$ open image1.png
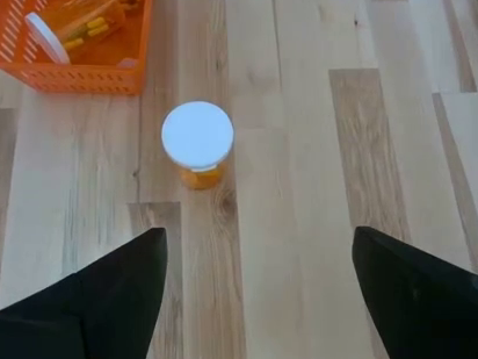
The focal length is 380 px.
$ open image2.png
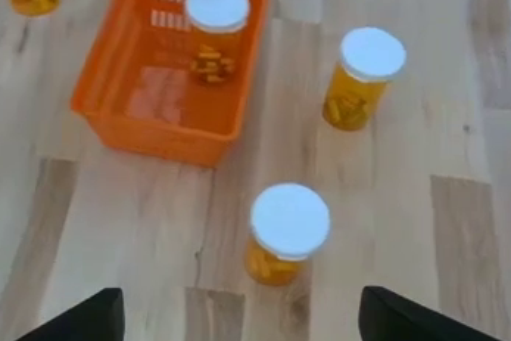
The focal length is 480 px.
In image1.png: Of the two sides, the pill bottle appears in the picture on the left.
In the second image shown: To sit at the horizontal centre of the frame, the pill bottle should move left.
